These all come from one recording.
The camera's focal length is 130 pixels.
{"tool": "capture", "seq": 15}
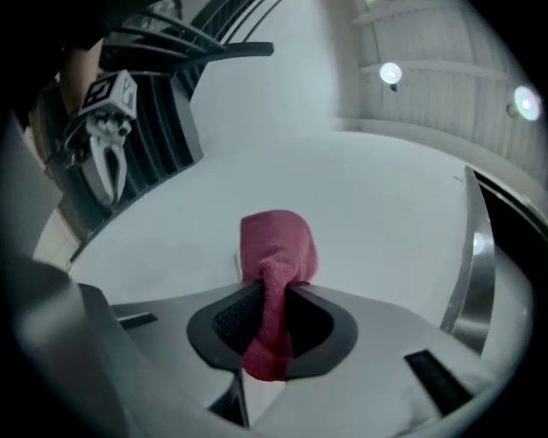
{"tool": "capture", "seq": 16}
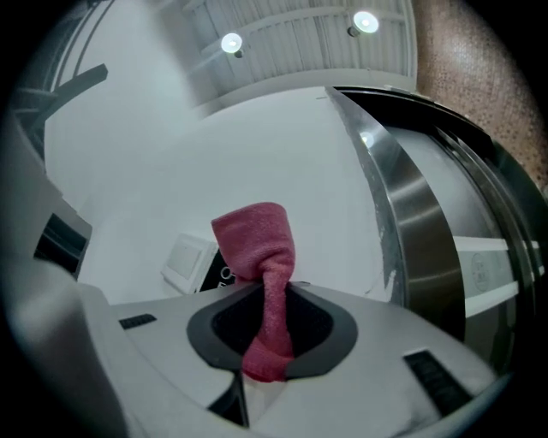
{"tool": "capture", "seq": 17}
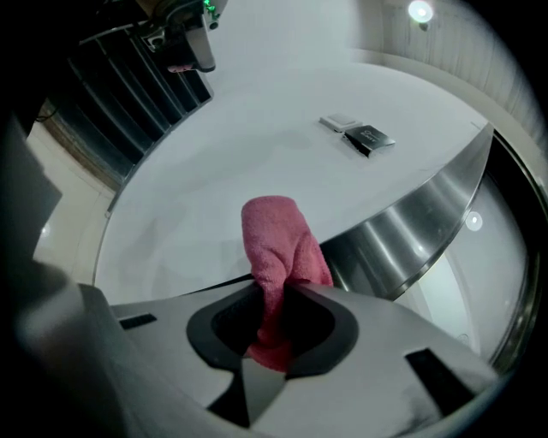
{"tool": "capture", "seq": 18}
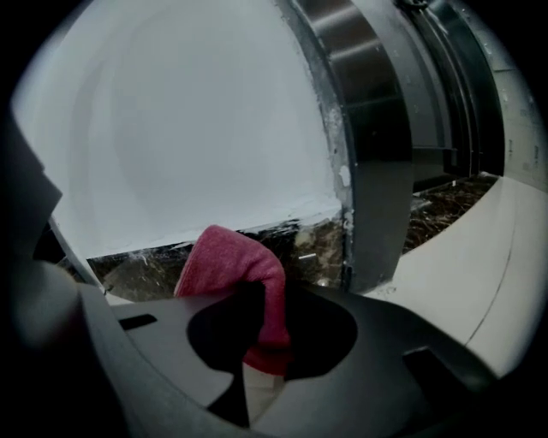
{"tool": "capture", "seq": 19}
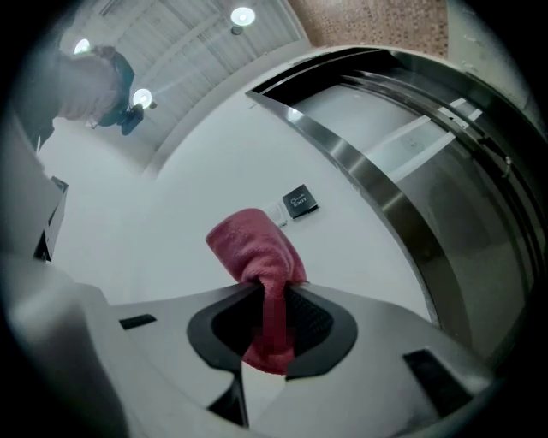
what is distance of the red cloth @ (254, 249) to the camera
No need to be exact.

~10 centimeters.

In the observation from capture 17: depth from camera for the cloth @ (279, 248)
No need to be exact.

~10 centimeters.

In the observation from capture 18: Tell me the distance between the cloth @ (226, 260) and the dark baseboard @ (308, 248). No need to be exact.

~7 centimeters.

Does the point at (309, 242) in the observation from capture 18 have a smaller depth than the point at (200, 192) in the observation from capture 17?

Yes.

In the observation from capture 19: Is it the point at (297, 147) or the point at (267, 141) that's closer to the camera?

The point at (297, 147).

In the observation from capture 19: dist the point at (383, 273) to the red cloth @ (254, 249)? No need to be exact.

~26 centimeters.

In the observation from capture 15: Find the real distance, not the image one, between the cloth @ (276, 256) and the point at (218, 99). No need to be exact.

~307 centimeters.

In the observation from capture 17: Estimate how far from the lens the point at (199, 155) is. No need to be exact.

~40 centimeters.

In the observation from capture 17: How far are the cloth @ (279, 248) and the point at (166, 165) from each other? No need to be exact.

~69 centimeters.

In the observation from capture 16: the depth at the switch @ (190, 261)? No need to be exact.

~16 centimeters.

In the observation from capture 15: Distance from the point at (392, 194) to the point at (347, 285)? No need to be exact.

~34 centimeters.

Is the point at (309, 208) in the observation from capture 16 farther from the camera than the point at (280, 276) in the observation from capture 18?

Yes.

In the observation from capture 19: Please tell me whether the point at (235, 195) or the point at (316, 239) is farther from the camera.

The point at (235, 195).

